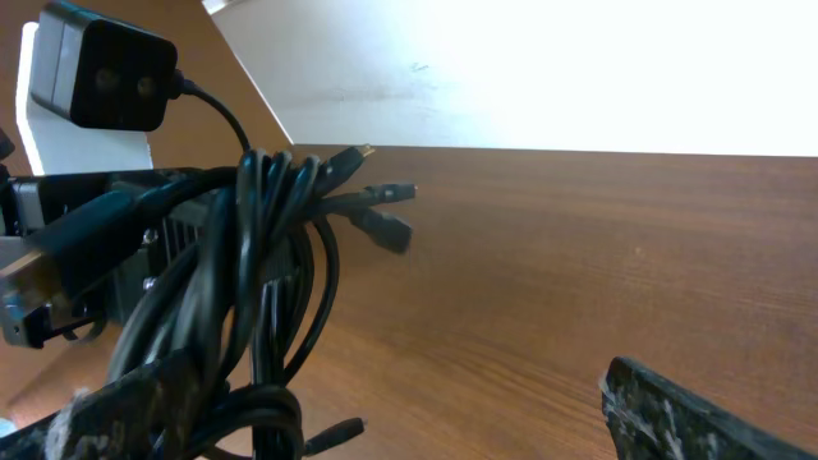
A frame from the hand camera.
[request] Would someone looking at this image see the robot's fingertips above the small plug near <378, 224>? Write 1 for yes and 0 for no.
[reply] 0.
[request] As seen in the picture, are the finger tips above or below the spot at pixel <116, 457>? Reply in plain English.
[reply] The finger tips appear above the spot at pixel <116, 457> in the picture.
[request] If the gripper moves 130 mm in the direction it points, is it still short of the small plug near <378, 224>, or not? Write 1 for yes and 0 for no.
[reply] 0
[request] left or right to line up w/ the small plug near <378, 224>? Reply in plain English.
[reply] With the gripper as reference, the small plug near <378, 224> sits to the left.
